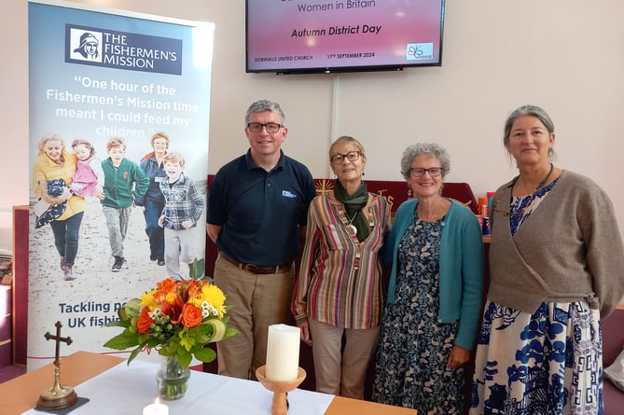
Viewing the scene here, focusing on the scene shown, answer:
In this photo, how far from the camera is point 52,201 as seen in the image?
2.14m

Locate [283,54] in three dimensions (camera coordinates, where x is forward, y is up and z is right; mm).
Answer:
(3590, 1236, -234)

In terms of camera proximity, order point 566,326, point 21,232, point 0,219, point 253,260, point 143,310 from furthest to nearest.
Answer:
point 0,219 > point 21,232 > point 253,260 > point 566,326 > point 143,310

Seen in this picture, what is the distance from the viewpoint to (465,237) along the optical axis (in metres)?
1.70

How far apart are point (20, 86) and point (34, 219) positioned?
2707 millimetres

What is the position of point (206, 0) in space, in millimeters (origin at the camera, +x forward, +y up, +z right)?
(3883, 1810, -921)

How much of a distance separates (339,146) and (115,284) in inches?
53.4

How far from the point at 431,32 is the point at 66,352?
3.06m

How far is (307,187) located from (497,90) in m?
1.89

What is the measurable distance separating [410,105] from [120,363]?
2713 mm

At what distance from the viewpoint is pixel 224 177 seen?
2.17 metres

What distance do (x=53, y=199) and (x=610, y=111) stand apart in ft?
11.3

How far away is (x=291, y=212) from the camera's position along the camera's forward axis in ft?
6.82

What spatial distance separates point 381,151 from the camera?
355 cm

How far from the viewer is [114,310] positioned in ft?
7.47

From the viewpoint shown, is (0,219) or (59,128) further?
(0,219)

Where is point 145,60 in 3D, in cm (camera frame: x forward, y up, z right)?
(225, 75, -84)

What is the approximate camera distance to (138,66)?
2240 millimetres

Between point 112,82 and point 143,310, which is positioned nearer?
point 143,310

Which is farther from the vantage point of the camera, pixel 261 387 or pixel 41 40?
pixel 41 40

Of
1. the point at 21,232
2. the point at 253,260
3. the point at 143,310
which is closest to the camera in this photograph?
the point at 143,310

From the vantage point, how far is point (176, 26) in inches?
89.9

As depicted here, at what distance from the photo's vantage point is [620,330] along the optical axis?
2178mm
